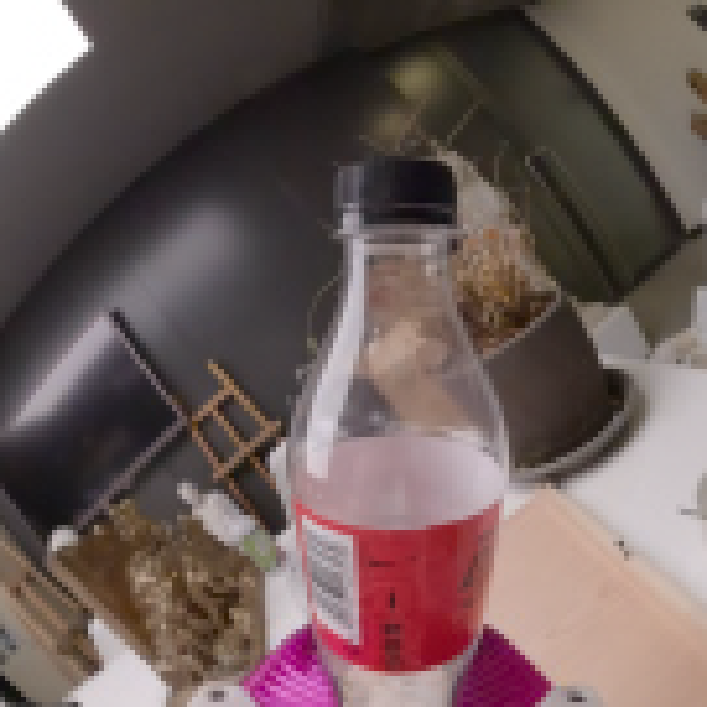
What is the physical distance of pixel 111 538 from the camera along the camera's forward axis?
85.0cm

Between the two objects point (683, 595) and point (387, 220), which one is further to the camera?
point (683, 595)

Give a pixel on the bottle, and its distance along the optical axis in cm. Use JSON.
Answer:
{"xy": [397, 465], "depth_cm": 8.0}

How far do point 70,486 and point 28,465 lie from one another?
15.66 inches

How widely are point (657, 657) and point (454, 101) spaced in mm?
3470

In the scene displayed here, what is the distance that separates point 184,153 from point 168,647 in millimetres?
2822

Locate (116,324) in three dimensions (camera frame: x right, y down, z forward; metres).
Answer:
(-1.448, -0.238, 2.517)

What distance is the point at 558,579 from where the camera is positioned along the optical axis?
0.391 m

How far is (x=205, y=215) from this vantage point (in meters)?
2.629

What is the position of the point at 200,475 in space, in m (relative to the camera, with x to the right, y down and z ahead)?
(-0.957, 0.708, 2.611)

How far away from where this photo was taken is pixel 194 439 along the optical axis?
8.543 ft

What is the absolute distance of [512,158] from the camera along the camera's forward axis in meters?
2.979

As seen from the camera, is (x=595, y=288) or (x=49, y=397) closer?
(x=49, y=397)

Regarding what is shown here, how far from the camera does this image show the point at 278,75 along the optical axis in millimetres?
2582

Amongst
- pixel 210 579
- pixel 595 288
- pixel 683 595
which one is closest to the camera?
pixel 683 595

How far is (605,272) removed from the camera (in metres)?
3.097

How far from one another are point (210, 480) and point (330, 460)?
9.118 feet

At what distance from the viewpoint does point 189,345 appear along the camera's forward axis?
2622 millimetres
